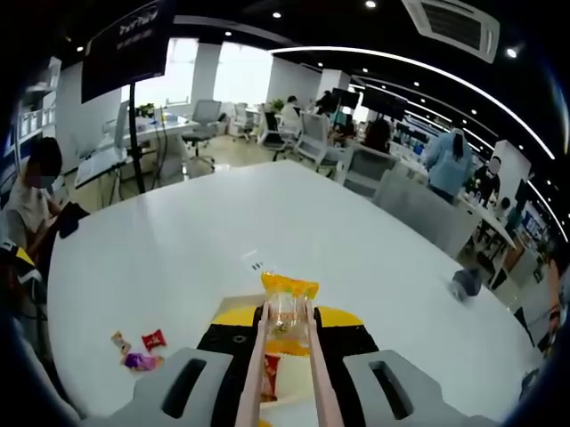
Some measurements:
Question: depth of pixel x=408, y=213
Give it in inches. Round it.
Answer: Pixel x=408, y=213 sits about 30 in away.

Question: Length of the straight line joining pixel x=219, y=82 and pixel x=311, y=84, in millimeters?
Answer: Close to 3354 mm.

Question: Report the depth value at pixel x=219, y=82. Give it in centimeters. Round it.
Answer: About 366 cm.

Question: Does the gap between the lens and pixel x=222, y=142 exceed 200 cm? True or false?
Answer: True.

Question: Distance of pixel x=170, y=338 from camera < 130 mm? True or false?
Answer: False.

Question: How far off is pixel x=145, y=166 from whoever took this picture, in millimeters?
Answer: Roughly 2410 mm.

